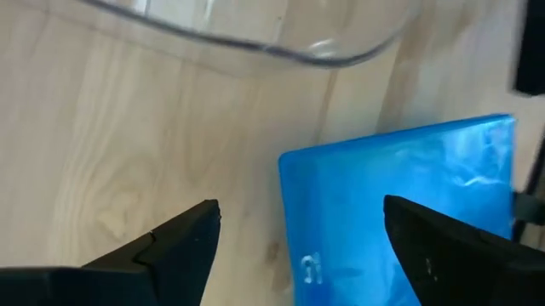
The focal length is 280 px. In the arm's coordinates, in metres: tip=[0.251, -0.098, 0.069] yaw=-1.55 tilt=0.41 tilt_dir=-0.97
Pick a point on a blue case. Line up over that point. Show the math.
Blue case: at (439, 165)
Going straight down, the gripper lands at: (249, 170)
Gap right in the image ≈ 0.123 m
Gap up in the image ≈ 0.002 m
Image right, in the arm's axes = (cos(yaw), sin(yaw)) = (cos(-1.55), sin(-1.55)) = (0.021, -1.000)
Image up, in the arm's axes = (-sin(yaw), cos(yaw)) = (1.000, 0.021)
Move = gap right × image right + gap up × image up = 0.123 × (0.021, -1.000) + 0.002 × (1.000, 0.021) = (0.005, -0.123) m
Goal = tip + move = (0.251, -0.098) + (0.005, -0.123) = (0.256, -0.221) m
Distance to move = √(0.005² + (-0.123)²) = 0.123 m
Already lined up (within 0.02 m)? 0.123 ≥ 0.02, so no
